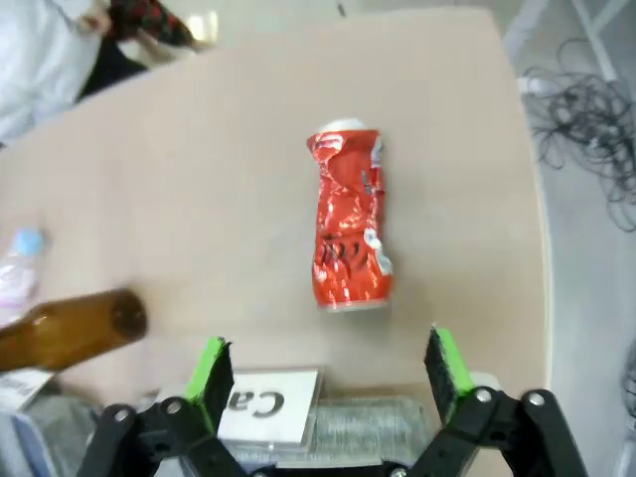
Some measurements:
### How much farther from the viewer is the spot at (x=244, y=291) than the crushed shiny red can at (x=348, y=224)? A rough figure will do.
Approximately 2 inches.

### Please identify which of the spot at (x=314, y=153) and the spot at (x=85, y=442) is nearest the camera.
The spot at (x=314, y=153).

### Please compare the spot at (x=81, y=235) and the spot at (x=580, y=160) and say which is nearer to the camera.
The spot at (x=81, y=235).

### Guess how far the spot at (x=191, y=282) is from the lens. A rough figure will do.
Approximately 12 inches.

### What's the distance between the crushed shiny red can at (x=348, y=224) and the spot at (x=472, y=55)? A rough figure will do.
Approximately 7 inches.

